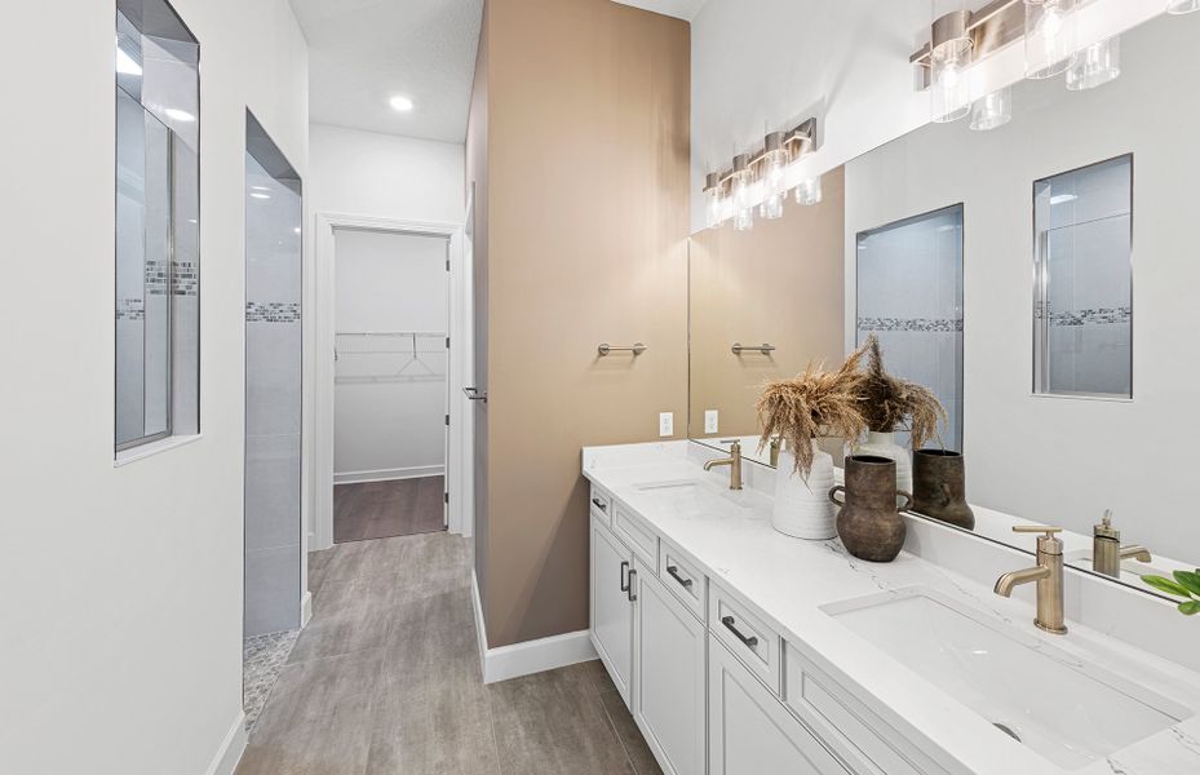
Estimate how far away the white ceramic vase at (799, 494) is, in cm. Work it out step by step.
Edges: (816, 447), (816, 541)
Physical size: about 26.2 cm
Apparent size = 541 - 447 = 94 px
Focal length: about 520 px
Distance = focal length * physical size / apparent size = 520 * 26.2 / 94 = 144.9 cm
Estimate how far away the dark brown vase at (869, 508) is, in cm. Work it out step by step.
Edges: (870, 455), (870, 562)
Physical size: about 26.0 cm
Apparent size = 562 - 455 = 107 px
Distance = focal length * physical size / apparent size = 520 * 26.0 / 107 = 126.4 cm
